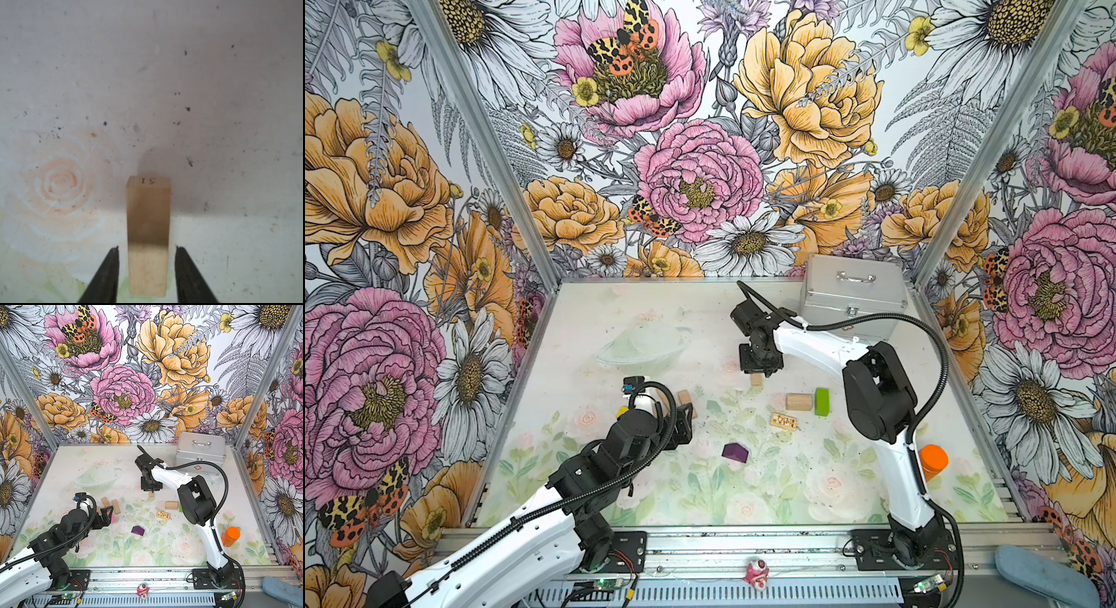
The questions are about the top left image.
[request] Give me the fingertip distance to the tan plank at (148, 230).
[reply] The gap is 0.013m.
